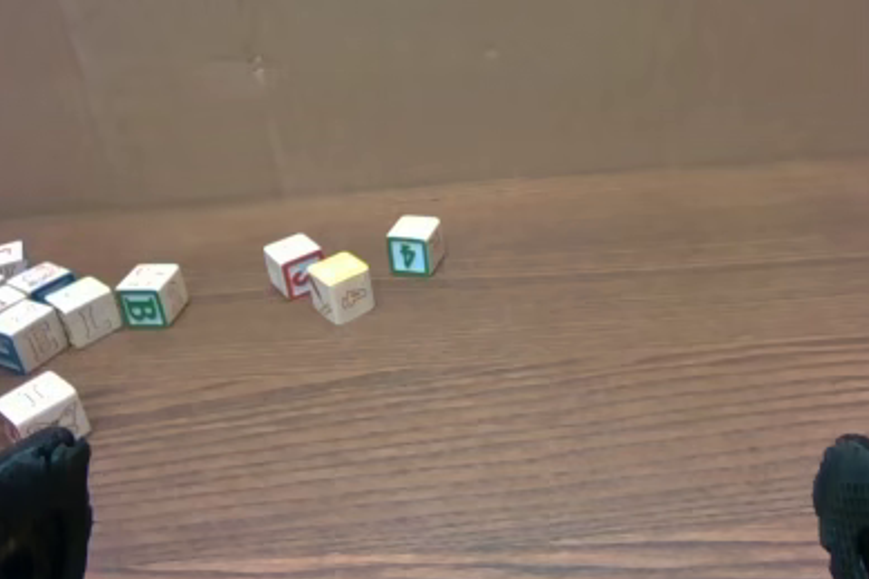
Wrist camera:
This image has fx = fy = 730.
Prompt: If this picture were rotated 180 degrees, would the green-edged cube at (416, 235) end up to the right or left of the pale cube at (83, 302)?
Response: left

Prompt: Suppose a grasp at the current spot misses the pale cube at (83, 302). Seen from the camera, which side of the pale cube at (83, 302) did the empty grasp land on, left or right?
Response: right

